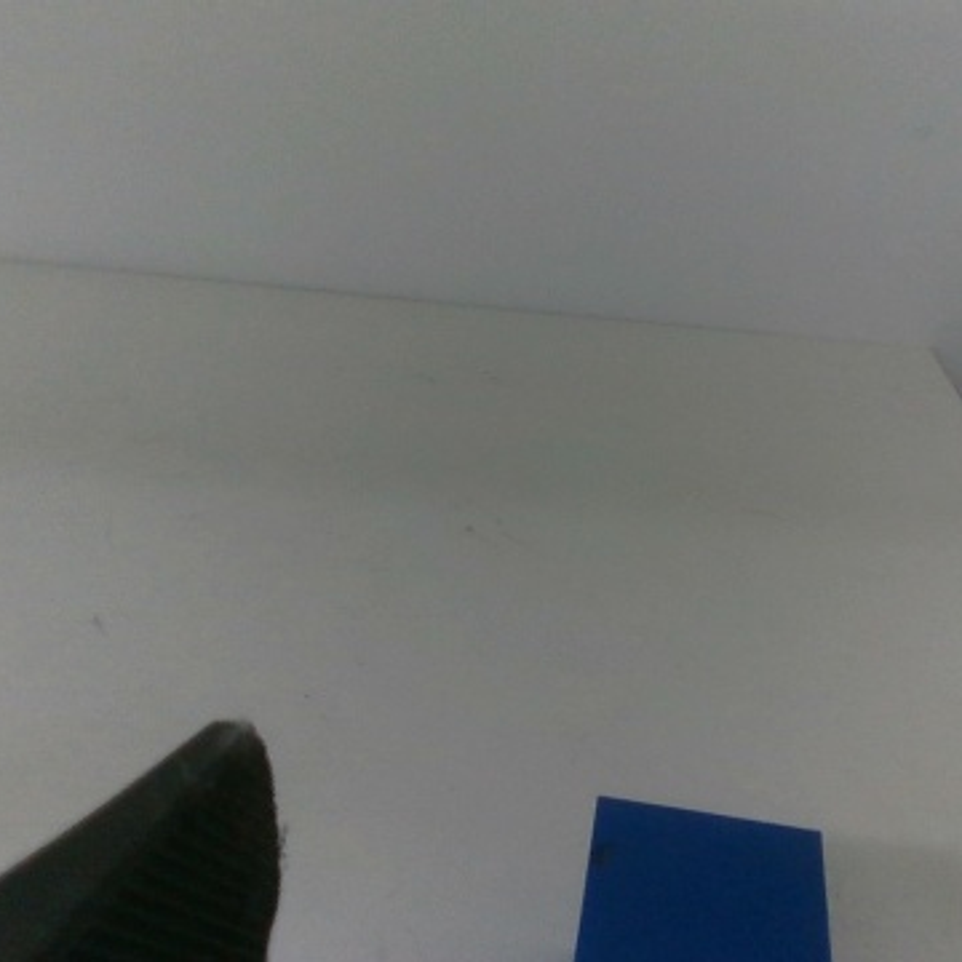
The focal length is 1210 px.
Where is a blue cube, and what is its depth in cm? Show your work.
Position in the image: (704, 877)
Edges: (586, 879), (824, 879)
Apparent span = 824 - 586 = 238 px
True span ~ 5.0 cm
Distance = focal length * true span / apparent span = 1210 * 5.0 / 238 = 25.4 cm
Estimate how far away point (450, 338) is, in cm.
60.4
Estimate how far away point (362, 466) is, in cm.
48.0
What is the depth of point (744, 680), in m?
0.389
